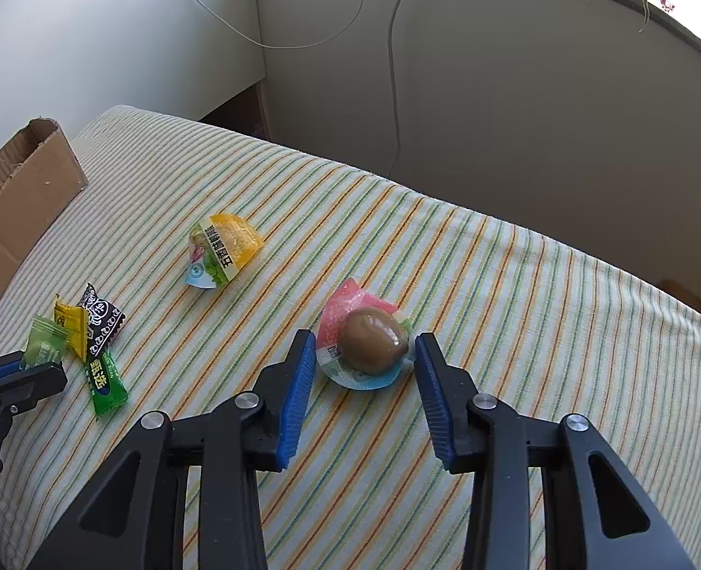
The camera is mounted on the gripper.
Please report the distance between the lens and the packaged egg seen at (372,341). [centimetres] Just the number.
11.1
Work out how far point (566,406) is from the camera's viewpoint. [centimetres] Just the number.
10.9
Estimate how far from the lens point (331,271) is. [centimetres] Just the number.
15.0
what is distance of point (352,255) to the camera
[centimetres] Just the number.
15.4
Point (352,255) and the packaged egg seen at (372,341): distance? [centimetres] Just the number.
5.5
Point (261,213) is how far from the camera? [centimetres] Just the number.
17.0
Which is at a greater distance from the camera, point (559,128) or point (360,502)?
point (559,128)
